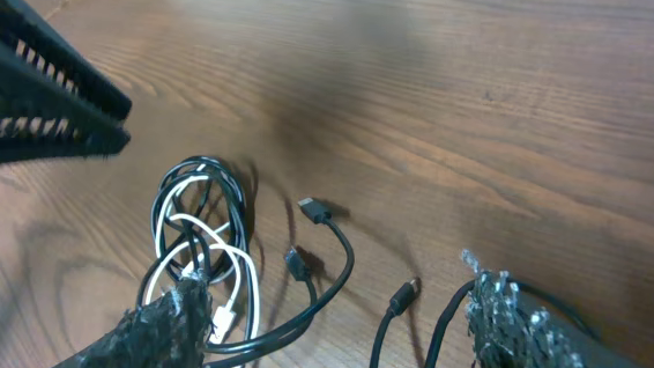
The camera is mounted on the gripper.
Prompt: How far does the spot at (275, 93) lie from the point of view of this shot?
A. 26.9 inches B. 9.2 inches C. 15.7 inches
Response: C. 15.7 inches

Prompt: Which one is less deep in the scene, the spot at (43, 266) or the spot at (582, 338)?
A. the spot at (582, 338) B. the spot at (43, 266)
Response: A. the spot at (582, 338)

Prompt: Depth check: is the spot at (649, 333) in front of the spot at (594, 102) from the camera's point of view?
A. Yes B. No
Response: A. Yes

Prompt: What distance separates the spot at (173, 308) from the camera?
A. 1.5 inches B. 3.2 inches
Response: B. 3.2 inches

Prompt: Checking: how far is the spot at (617, 19) from my camera right now?
A. 11.8 inches B. 2.2 inches C. 6.8 inches D. 3.9 inches
Response: A. 11.8 inches

Prompt: Quick check: how far is the spot at (275, 93) from the spot at (173, 308)?
A. 13.5 inches B. 4.8 inches C. 8.1 inches
Response: A. 13.5 inches

